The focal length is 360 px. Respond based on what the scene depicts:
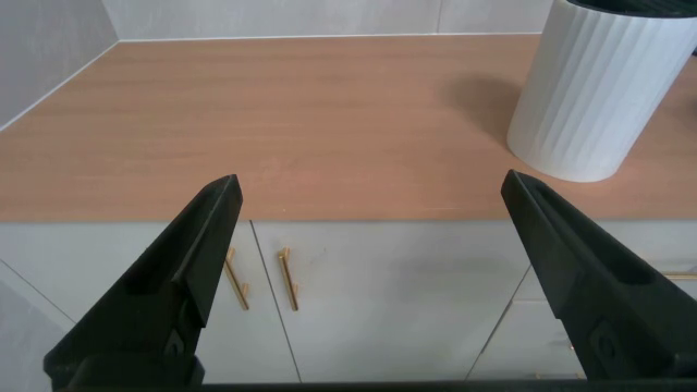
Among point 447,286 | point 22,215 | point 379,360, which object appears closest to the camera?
point 22,215

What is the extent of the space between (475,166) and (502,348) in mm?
538

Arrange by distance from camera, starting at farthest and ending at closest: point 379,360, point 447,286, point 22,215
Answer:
1. point 379,360
2. point 447,286
3. point 22,215

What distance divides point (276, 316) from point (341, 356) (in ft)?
0.860

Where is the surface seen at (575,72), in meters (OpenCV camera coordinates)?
(0.254, -0.144, 0.392)

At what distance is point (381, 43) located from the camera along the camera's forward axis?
2.760ft

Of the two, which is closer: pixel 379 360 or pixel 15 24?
pixel 15 24

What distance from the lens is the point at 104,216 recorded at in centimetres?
43.8

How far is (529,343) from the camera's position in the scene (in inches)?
31.12

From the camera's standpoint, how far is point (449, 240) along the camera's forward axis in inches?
18.73

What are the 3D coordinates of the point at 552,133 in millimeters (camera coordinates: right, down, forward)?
(257, -85, 443)

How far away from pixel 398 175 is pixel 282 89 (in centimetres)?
31.7

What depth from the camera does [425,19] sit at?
2.778ft

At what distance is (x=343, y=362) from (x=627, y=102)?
771 millimetres

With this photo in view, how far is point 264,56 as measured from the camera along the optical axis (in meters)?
0.788

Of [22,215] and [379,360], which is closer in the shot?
[22,215]

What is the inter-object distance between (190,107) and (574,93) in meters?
0.585

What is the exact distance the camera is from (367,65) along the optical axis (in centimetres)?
74.7

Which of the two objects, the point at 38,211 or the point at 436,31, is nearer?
the point at 38,211

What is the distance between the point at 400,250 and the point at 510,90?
397 millimetres

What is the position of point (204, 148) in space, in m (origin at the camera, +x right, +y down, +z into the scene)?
(-0.217, -0.079, 0.532)

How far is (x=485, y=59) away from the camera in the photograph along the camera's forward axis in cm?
76.8

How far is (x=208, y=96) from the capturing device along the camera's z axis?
0.650m
